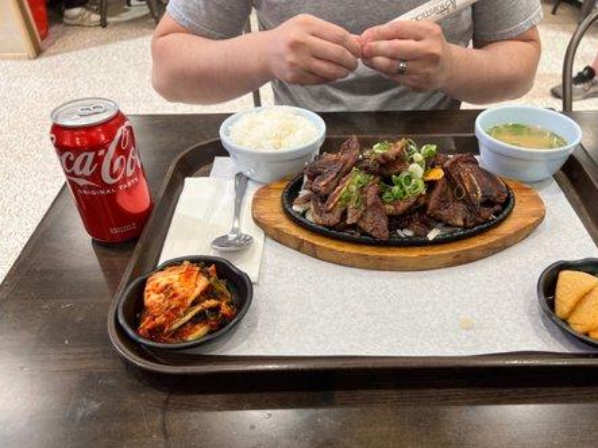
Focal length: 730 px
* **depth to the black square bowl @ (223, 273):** 53.0cm
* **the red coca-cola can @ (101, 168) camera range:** 53.3cm
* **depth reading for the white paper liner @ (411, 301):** 54.4cm
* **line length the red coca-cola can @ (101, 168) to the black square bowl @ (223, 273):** 11.7cm
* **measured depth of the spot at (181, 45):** 71.0cm
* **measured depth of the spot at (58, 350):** 49.6cm
